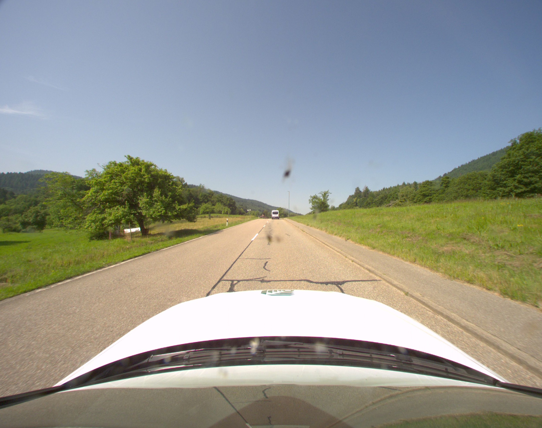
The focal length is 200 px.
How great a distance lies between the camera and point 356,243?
9.65m

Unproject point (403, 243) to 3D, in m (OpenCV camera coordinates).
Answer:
(4.49, 1.05, 7.09)

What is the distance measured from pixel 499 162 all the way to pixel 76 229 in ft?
219

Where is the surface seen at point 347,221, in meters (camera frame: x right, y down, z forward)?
(5.59, 0.62, 15.57)

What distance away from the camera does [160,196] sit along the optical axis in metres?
14.9

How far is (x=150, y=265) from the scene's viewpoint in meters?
6.53

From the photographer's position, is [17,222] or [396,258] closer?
[396,258]

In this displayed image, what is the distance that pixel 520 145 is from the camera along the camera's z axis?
33759 millimetres

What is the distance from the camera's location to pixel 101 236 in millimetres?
27741

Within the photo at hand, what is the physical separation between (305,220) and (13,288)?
27.6 m

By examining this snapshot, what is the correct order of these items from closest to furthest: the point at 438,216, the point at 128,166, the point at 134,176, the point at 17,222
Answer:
the point at 438,216 → the point at 134,176 → the point at 128,166 → the point at 17,222

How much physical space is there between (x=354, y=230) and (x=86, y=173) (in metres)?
34.6

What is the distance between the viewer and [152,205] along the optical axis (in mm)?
14140

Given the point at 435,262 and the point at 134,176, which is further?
the point at 134,176

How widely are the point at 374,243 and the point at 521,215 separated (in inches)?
159

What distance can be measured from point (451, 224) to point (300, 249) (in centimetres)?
533

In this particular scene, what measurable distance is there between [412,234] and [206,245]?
356 inches

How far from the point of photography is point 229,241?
11.8 meters

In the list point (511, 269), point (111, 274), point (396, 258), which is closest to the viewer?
point (511, 269)

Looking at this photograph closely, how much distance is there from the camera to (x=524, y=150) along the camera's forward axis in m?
31.9

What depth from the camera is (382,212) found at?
12.8 m

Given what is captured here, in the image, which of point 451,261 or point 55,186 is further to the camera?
point 55,186

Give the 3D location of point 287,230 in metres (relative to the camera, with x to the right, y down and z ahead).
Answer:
(1.14, 1.60, 18.21)
